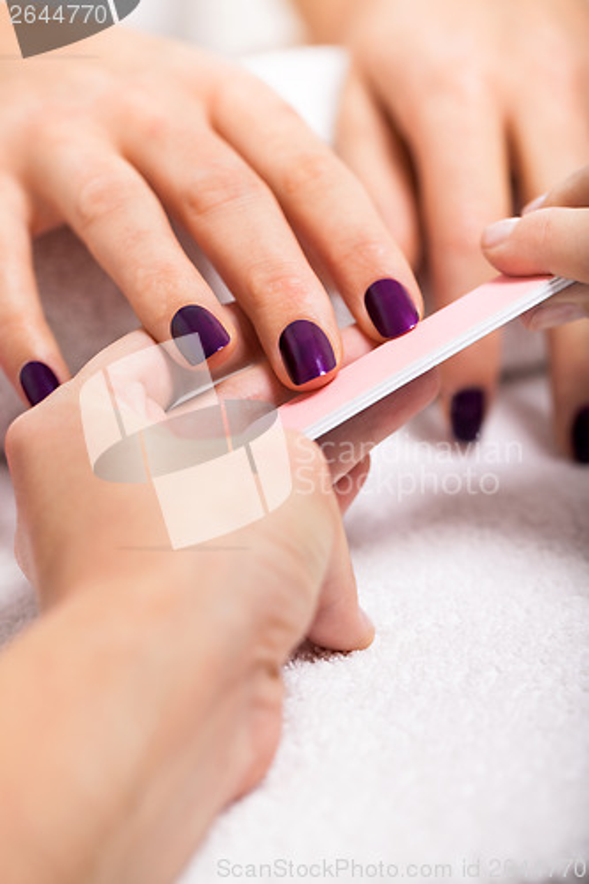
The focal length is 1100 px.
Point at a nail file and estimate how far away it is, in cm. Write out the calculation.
Pixel: (418, 350)
Edge pixels: (283, 425), (556, 276)
Apparent span = √((556 − 283)² + (425 − 276)²) = 311 px
Actual span ≈ 7.2 cm
Depth = focal length × actual span / apparent span = 1100 × 7.2 / 311 = 25.5 cm
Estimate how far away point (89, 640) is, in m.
0.190
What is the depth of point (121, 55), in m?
0.338
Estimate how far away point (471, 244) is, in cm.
32.2
